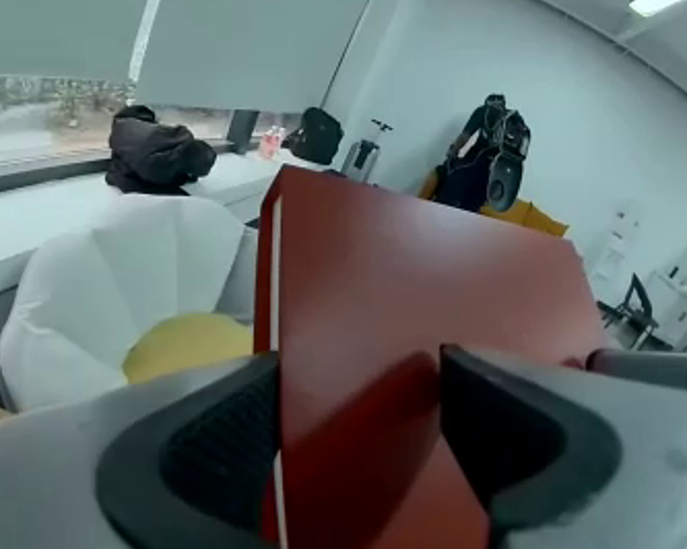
From where the picture was taken, pixel (487,145) is about 7 feet away.
From where the picture was taken, pixel (483,147) is about 7 feet away.
From where the picture was taken, pixel (512,178) is about 7 feet away.
From where the picture was taken, pixel (432,131) is about 9 feet away.
The offset in depth of pixel (258,104) relative to pixel (525,366) is 4 feet.
Between the red cover at (390,440) and pixel (164,44), the one lying at greater depth is pixel (164,44).
Straight-line distance, pixel (512,178) to the red cover at (390,440): 8 feet.
Pixel (164,44) lies at a distance from pixel (525,366) of about 4 feet.
